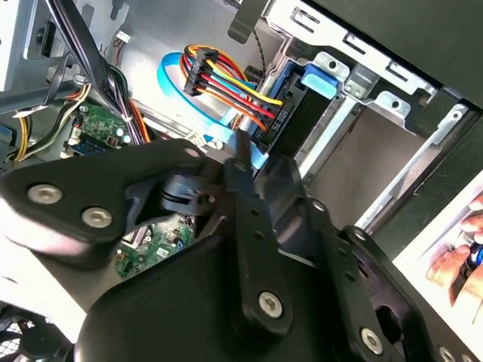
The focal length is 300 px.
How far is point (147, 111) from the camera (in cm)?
31.0
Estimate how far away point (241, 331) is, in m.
0.061
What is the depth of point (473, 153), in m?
0.132
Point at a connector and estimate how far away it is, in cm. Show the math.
Location: (205, 54)
Edge pixels: (191, 96), (209, 49)
Size in the image = sqrt((209 - 191)**2 + (96 - 49)**2) = 50 px
Real size ~ 2.5 cm
Depth = focal length * real size / size in the image = 300 * 2.5 / 50 = 15.0 cm
